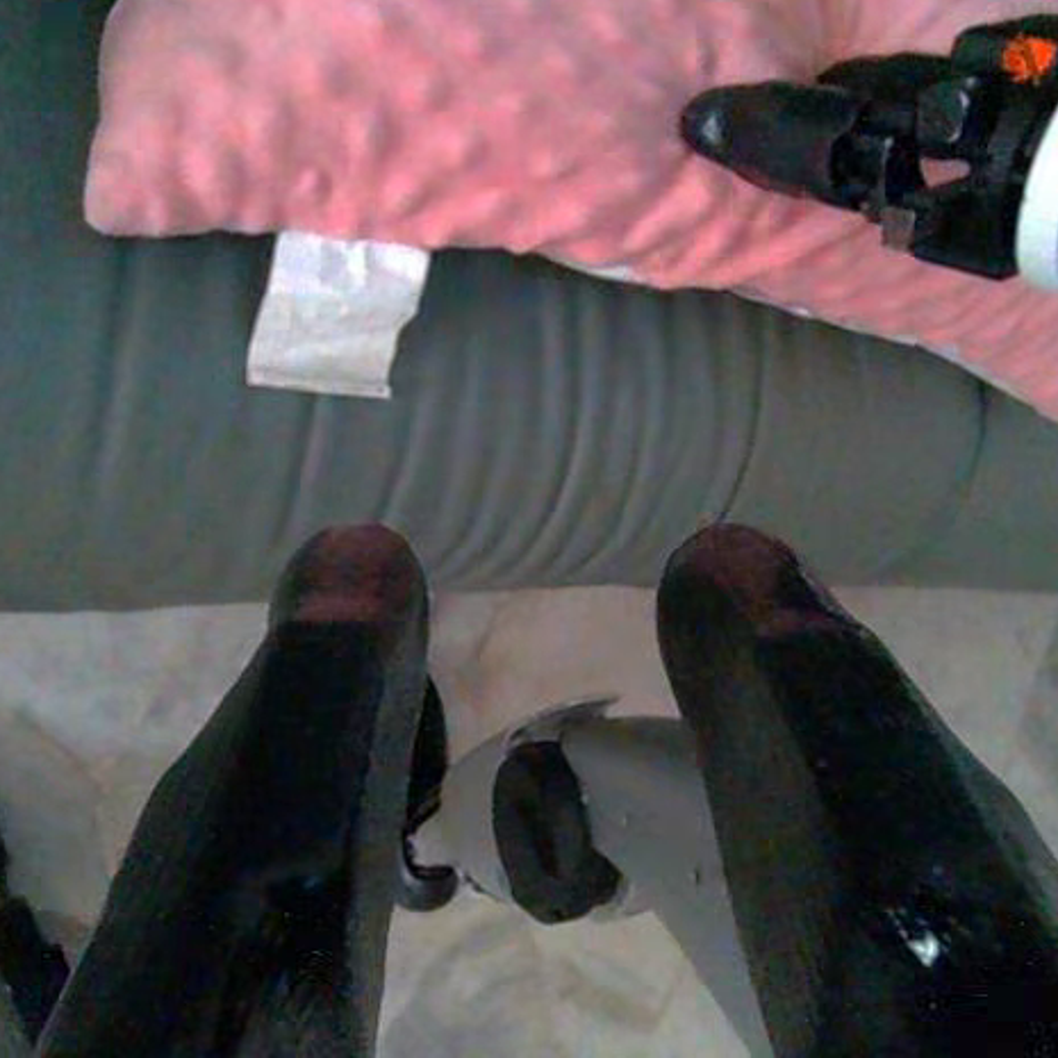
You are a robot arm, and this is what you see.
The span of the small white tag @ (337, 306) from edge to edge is 4 cm.
